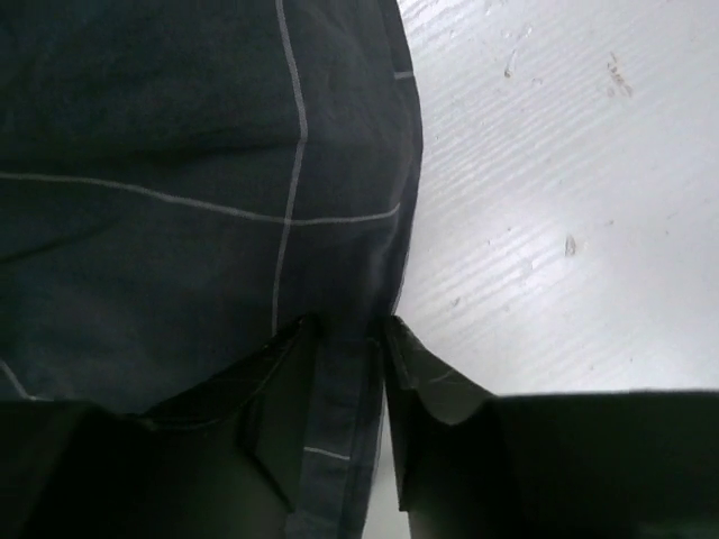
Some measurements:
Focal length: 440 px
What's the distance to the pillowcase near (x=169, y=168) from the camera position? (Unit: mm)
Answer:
131 mm
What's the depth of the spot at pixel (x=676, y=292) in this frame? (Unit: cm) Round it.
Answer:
15 cm
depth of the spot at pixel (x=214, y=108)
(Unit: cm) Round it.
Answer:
12 cm
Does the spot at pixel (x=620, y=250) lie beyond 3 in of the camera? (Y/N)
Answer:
Y
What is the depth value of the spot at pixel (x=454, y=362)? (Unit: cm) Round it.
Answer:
16 cm
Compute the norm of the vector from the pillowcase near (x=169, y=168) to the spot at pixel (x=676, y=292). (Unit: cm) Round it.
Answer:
18 cm
